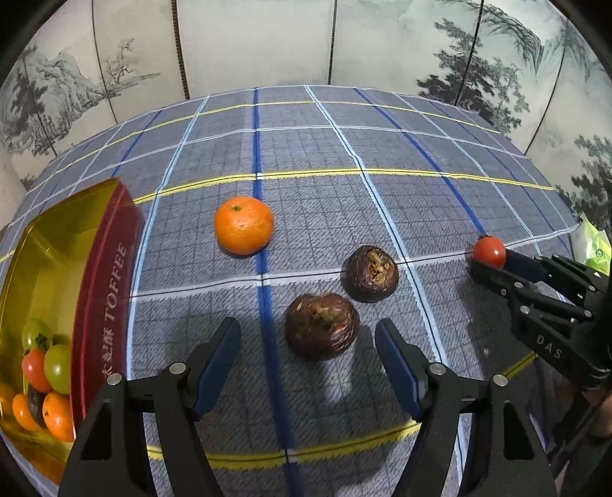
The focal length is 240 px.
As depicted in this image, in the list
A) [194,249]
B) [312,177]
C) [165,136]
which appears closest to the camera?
[194,249]

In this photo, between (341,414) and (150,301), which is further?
(150,301)

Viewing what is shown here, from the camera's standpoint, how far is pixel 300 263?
16.0cm

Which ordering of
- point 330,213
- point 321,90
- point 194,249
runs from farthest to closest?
1. point 321,90
2. point 330,213
3. point 194,249

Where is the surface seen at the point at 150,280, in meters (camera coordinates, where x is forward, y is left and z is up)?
(0.147, 0.116, -0.016)

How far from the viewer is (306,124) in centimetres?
28.0

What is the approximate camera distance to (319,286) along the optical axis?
151mm

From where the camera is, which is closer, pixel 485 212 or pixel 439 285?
pixel 439 285

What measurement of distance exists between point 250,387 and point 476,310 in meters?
0.166

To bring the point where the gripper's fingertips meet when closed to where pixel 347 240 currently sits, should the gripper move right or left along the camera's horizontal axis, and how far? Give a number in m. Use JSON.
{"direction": "right", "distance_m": 0.031}

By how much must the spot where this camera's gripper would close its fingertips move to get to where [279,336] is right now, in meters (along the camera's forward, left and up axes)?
(0.001, 0.015, -0.011)

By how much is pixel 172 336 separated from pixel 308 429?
0.325 feet

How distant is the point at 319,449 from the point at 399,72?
956 millimetres

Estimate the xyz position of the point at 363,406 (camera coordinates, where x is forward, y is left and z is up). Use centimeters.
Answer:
(11.0, -3.2, -8.2)

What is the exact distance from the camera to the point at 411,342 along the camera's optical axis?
0.131 m

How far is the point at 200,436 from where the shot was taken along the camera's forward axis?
93 mm

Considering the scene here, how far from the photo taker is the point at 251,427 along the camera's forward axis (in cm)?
10.0

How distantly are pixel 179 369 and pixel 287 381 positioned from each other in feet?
0.215

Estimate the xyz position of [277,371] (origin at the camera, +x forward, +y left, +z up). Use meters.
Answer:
(0.120, 0.016, -0.063)

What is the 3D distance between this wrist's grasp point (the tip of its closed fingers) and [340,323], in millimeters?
24

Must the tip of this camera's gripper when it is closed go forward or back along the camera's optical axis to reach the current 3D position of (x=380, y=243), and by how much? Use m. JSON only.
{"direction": "forward", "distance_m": 0.042}

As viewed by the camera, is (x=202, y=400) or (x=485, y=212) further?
(x=485, y=212)

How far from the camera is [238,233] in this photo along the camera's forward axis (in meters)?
0.141

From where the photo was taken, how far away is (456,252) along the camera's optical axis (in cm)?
17.1

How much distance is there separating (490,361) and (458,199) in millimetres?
169

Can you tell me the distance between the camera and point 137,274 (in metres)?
0.149

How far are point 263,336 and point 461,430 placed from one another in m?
0.146
